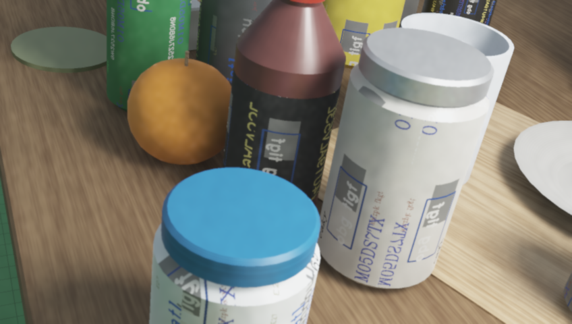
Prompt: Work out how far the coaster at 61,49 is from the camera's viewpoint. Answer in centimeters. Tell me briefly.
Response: From the viewpoint of this photo, the coaster at 61,49 is 59.6 cm away.

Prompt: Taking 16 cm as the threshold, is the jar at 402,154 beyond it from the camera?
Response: Yes.

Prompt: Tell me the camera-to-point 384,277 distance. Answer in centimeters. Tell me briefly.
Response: Point 384,277 lies at roughly 38.4 cm from the camera.

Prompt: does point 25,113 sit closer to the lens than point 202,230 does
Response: No.

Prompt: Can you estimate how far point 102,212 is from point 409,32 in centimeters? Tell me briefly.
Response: Measured in 3D, the distance from point 409,32 to point 102,212 is 21.4 cm.

